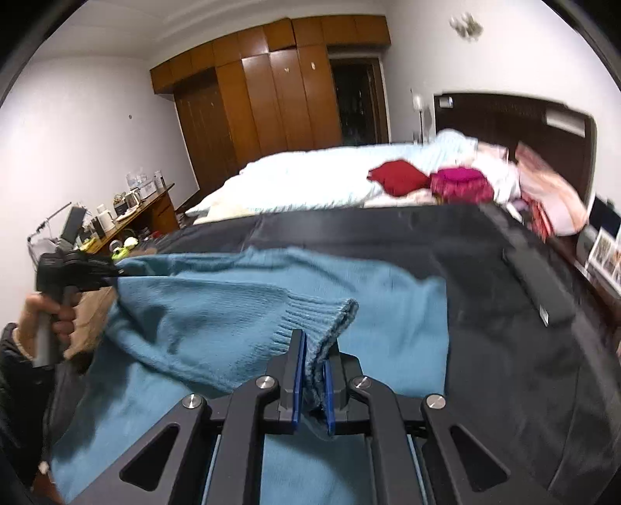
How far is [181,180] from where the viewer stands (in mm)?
3211

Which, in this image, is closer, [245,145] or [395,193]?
[395,193]

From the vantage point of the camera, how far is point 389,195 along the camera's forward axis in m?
1.022

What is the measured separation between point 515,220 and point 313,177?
3.629ft

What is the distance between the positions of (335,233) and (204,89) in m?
4.033

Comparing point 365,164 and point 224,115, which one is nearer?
point 365,164

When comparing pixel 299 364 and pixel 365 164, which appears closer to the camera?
pixel 299 364

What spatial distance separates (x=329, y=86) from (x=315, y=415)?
3.550 metres

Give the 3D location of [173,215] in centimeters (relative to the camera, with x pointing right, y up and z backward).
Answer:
(-158.0, 65.5, -228.8)

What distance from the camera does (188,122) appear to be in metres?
2.990

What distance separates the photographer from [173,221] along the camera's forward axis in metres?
2.292

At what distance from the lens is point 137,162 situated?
2.138 meters

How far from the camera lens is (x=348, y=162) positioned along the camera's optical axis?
1464 mm

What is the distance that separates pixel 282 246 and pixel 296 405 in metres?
0.386

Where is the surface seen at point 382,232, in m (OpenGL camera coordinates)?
(0.125, 0.076, -0.423)

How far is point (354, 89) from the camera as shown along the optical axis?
334.5 cm

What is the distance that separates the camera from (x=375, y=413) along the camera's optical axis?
0.062 m

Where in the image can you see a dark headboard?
(516, 128)
